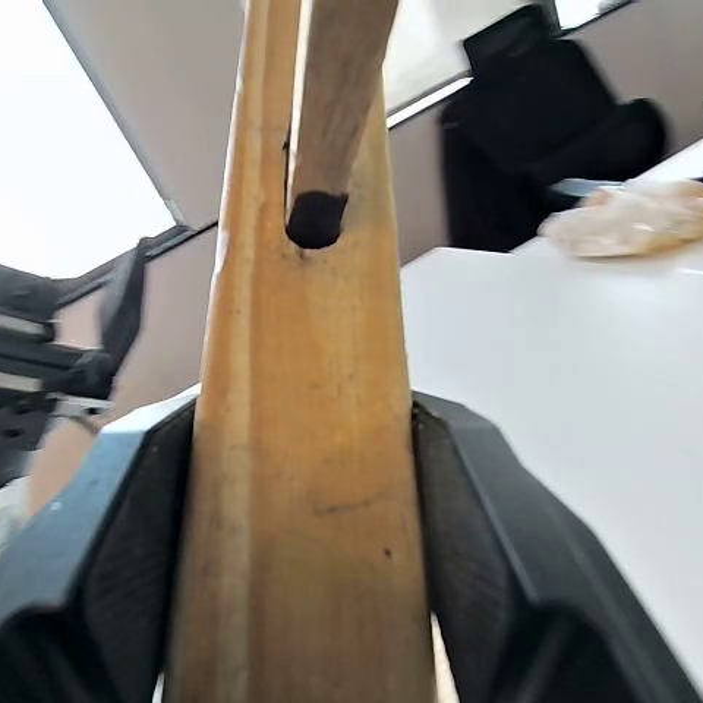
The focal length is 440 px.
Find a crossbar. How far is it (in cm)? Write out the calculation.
Position in the image: (336, 103)
Opposite edges: (293, 114), (365, 127)
Size in the image = sqrt((365 - 293)**2 + (127 - 114)**2) = 73 px
True size ~ 1.2 cm
Distance = focal length * true size / size in the image = 440 * 1.2 / 73 = 7.2 cm
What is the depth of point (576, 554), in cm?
5.4
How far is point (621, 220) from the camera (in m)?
0.58
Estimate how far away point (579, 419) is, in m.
0.39
